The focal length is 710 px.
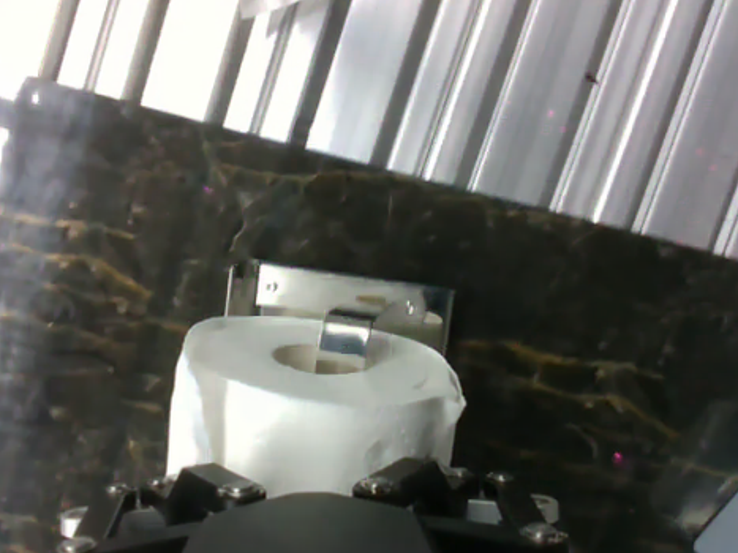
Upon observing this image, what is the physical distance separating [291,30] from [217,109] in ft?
0.16

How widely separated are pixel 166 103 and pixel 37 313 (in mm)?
117

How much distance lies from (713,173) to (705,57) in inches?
2.03

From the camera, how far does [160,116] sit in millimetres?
325

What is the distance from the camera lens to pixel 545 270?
1.102 feet

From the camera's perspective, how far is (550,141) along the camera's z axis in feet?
1.09

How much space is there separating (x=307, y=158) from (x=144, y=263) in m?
0.09

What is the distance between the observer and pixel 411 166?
331 mm

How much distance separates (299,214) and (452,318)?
0.09 m

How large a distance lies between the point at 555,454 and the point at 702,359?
0.262 ft

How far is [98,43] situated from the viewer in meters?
0.32

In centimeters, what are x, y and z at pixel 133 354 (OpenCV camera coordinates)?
(-11.2, 3.7, 33.4)

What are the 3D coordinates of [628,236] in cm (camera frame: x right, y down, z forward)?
(11.8, -1.8, 33.6)

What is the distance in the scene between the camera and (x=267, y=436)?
17.2 cm

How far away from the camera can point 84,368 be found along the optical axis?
1.096 feet

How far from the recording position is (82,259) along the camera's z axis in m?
0.33

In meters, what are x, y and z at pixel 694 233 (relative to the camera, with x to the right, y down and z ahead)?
(0.148, -0.020, 0.338)

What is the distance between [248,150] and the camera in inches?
12.88
